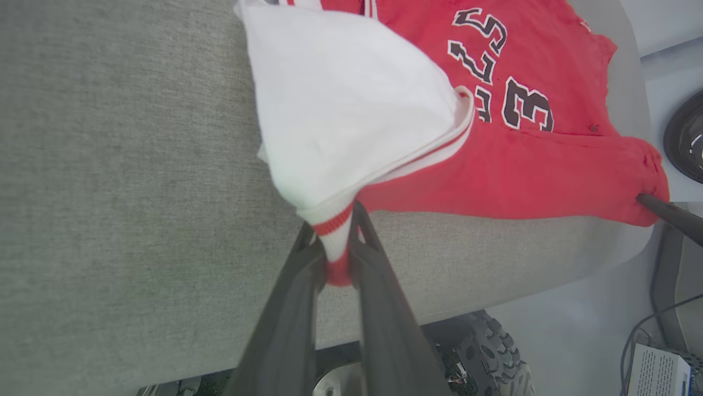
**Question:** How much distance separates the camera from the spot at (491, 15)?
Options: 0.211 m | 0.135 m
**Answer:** 0.211 m

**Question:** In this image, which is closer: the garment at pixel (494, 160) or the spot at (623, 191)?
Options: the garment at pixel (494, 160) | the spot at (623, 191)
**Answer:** the garment at pixel (494, 160)

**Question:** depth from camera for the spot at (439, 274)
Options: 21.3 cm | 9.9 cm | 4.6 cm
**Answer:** 21.3 cm

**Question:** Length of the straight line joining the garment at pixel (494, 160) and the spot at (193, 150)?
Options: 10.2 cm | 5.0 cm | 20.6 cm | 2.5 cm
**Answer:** 20.6 cm

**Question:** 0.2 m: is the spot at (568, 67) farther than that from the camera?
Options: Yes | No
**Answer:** Yes

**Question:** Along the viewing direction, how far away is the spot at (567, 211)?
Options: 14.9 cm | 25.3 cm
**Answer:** 25.3 cm

